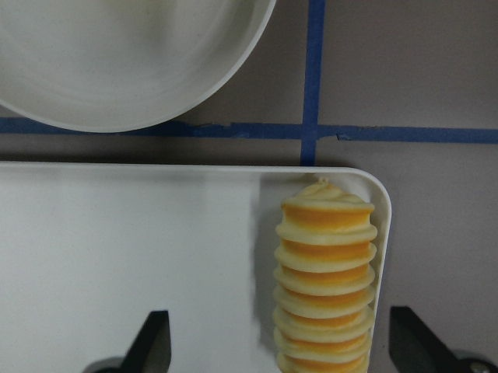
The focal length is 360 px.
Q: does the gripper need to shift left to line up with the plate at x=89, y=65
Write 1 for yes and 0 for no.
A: 1
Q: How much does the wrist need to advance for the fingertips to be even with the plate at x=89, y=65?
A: 6.6 centimeters
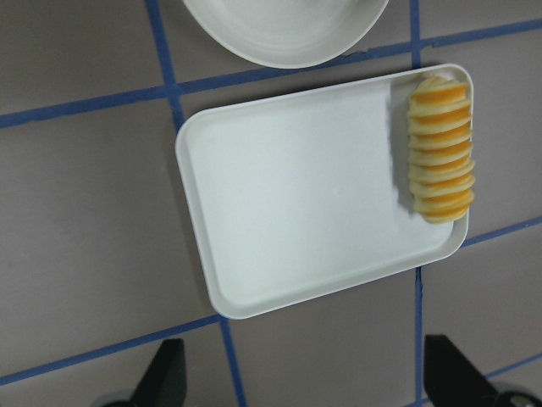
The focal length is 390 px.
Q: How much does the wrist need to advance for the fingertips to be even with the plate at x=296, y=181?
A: 24.6 centimeters
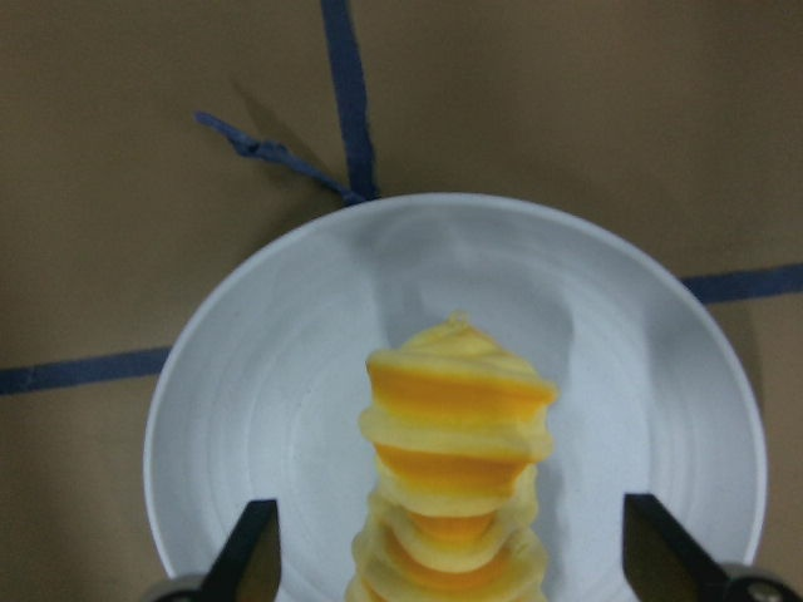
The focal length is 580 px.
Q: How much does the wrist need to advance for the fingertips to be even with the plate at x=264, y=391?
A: 5.0 centimeters
